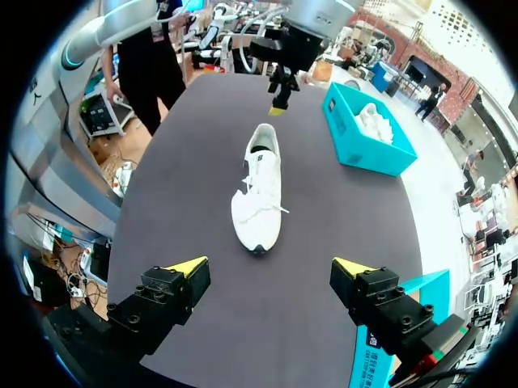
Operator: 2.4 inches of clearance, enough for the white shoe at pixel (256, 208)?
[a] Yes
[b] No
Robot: b
